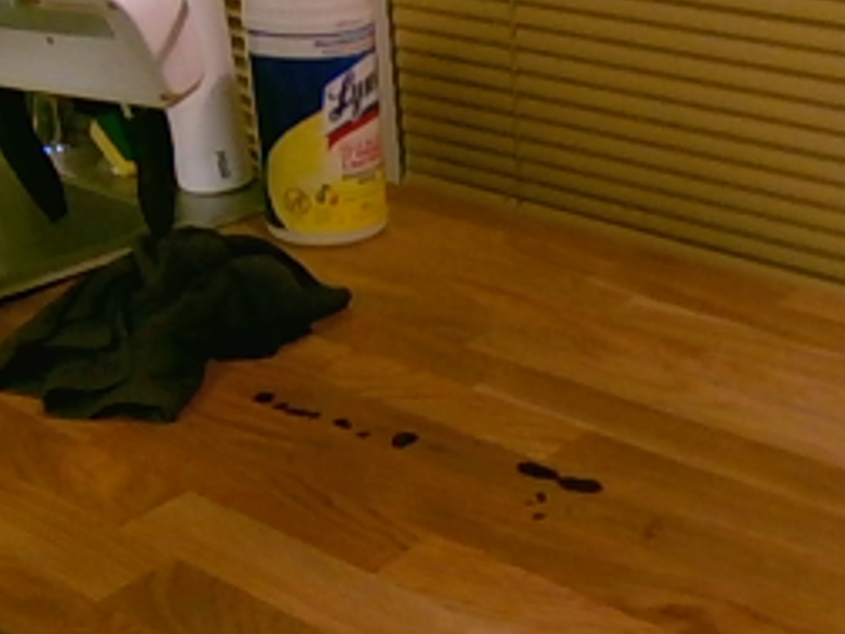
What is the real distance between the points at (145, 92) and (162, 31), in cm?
3.8
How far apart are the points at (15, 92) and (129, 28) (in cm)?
14.3
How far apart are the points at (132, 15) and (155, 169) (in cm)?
11.3
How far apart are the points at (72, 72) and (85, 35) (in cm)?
3.0
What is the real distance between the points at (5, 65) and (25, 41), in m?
0.028
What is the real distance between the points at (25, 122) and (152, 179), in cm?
9.8
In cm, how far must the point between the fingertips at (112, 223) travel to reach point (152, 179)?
6.9
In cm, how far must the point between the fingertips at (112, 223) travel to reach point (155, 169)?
7.2
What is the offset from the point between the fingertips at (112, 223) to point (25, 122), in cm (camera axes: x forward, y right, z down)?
-3.0, -4.3, -5.6
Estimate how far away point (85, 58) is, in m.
0.745
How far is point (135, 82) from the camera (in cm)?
74.1
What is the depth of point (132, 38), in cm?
71.6
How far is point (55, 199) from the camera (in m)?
0.857
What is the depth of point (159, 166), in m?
0.802
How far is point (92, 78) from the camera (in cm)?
75.2
